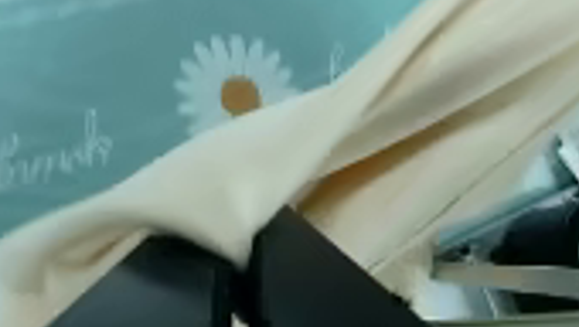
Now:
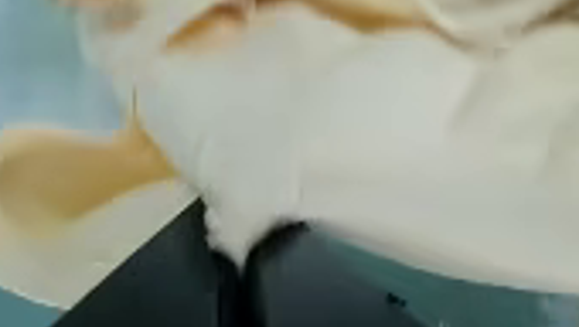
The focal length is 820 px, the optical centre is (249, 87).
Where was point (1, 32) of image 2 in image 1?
out of view
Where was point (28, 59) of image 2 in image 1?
out of view
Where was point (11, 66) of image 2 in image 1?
out of view
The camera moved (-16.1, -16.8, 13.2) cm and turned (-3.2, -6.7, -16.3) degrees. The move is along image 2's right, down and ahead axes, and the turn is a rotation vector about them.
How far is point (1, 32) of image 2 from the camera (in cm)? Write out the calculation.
Match in image 1: out of view, so can't triangulate
Depth by eye ≈ 42.1 cm
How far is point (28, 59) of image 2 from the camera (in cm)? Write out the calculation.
Match in image 1: out of view, so can't triangulate
Depth by eye ≈ 42.6 cm
